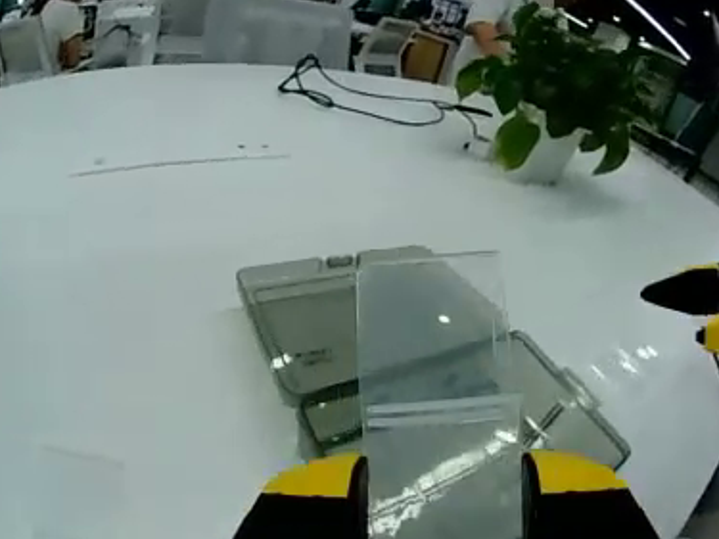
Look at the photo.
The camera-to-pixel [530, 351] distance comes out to 24.3 cm.
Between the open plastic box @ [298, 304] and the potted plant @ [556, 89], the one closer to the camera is the open plastic box.
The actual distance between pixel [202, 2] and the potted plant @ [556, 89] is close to 148.2 cm.
